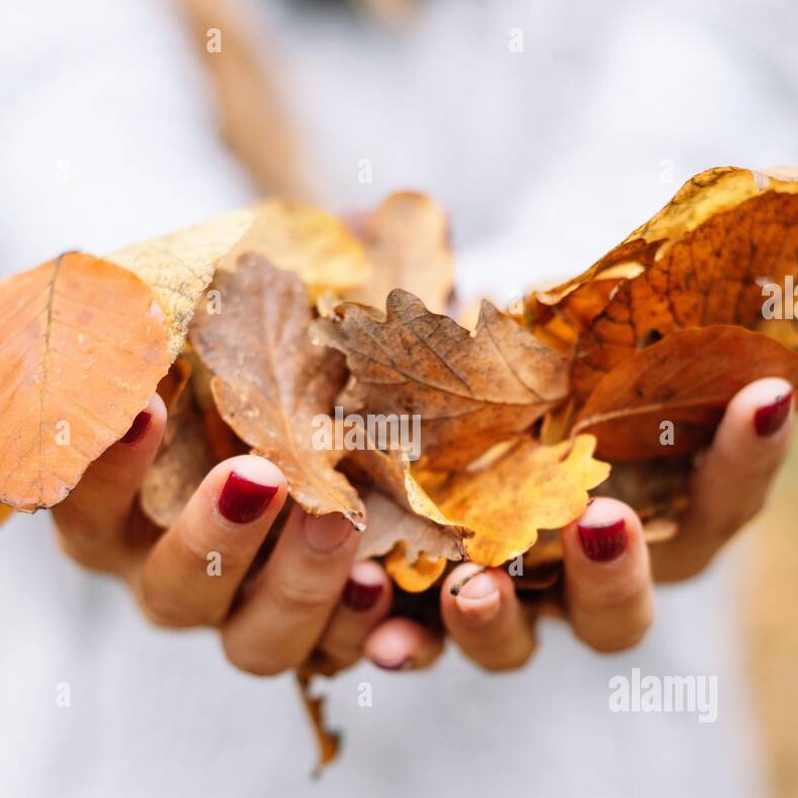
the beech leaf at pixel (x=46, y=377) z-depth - 420 millimeters
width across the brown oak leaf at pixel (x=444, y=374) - 49 millimeters
